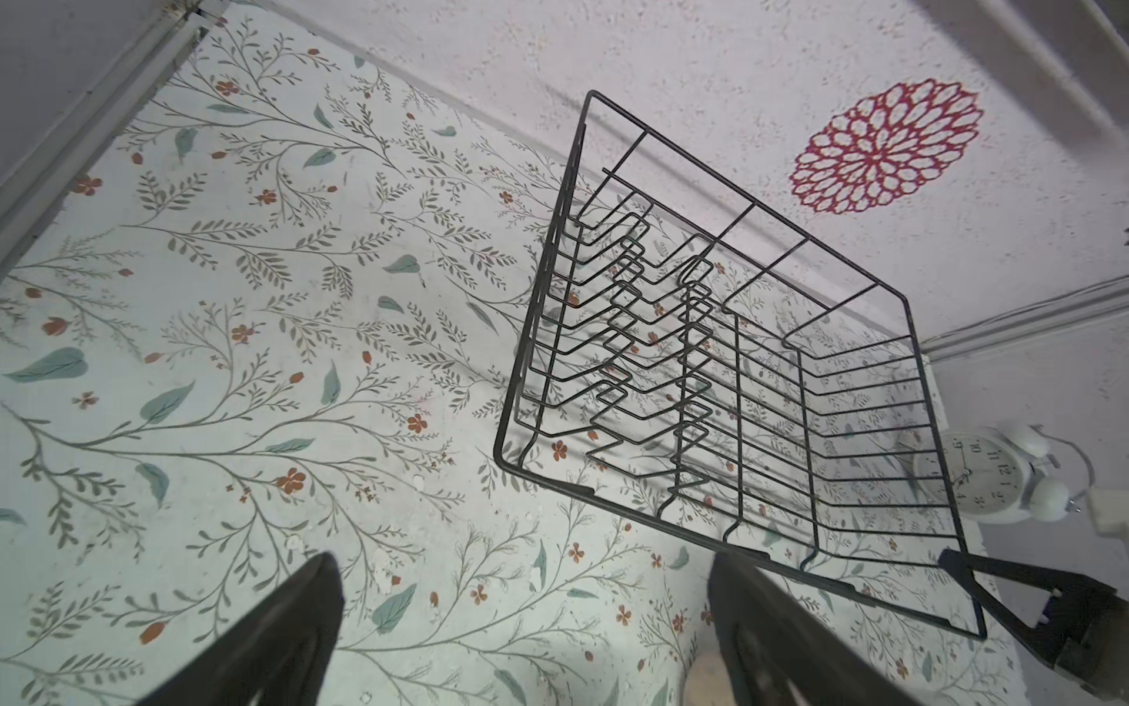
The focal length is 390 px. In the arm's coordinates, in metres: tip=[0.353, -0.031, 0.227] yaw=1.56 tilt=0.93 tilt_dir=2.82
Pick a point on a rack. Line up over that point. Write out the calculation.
Rack: at (587, 487)
Going straight down, the gripper lands at: (407, 546)
Offset right in the picture: about 0.151 m
Offset up in the picture: about 0.042 m
Picture right, in the arm's axes = (cos(yaw), sin(yaw)) = (cos(1.56), sin(1.56)) = (0.011, 1.000)
Picture up, in the arm's axes = (-sin(yaw), cos(yaw)) = (-1.000, 0.011)
Move = offset right * picture right + offset up * picture up = 0.151 * (0.011, 1.000) + 0.042 * (-1.000, 0.011) = (-0.040, 0.151) m
New position = tip + move = (0.353, -0.031) + (-0.040, 0.151) = (0.313, 0.120) m
Distance to move = sqrt((-0.040)^2 + 0.151^2) = 0.156 m
Lined up before moving (within 0.02 m)? 0.156 >= 0.02, so no
